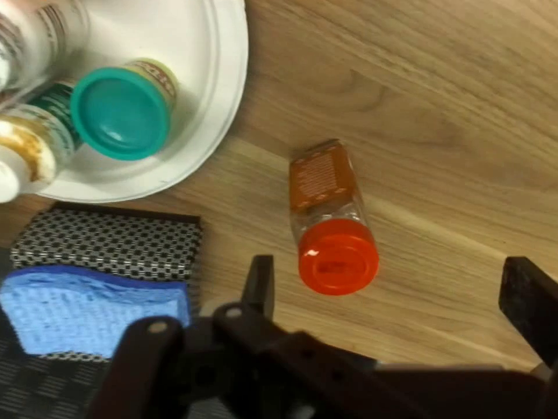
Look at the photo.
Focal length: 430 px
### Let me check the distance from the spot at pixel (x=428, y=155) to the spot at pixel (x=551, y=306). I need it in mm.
~198 mm

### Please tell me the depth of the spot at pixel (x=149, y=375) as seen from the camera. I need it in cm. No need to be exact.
~9 cm

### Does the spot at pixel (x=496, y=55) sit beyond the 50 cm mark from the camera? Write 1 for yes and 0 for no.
0

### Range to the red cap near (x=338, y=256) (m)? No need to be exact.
~0.22 m

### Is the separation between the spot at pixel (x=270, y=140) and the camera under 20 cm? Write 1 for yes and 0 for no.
0

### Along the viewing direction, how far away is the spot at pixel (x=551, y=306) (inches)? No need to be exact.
~5 in

